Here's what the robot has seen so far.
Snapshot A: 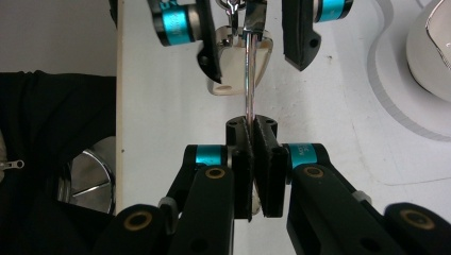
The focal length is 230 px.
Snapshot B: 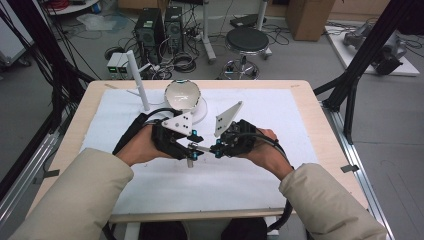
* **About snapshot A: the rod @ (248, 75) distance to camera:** 9.5 cm
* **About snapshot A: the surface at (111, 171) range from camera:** 82.6 cm
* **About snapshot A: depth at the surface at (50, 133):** 36.3 cm
